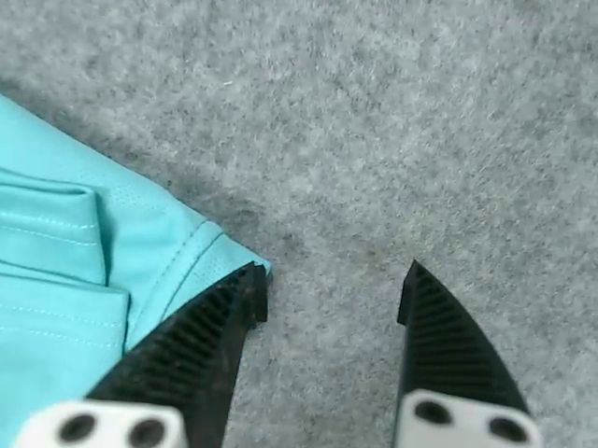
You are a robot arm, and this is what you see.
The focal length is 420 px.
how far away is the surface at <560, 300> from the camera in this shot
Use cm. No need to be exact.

18

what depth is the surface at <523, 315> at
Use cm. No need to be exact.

18

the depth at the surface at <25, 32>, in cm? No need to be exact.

13

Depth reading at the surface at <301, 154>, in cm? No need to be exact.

15

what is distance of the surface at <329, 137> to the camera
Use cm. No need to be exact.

15

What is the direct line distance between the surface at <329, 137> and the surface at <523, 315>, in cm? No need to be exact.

12

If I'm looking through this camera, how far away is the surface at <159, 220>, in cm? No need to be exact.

13

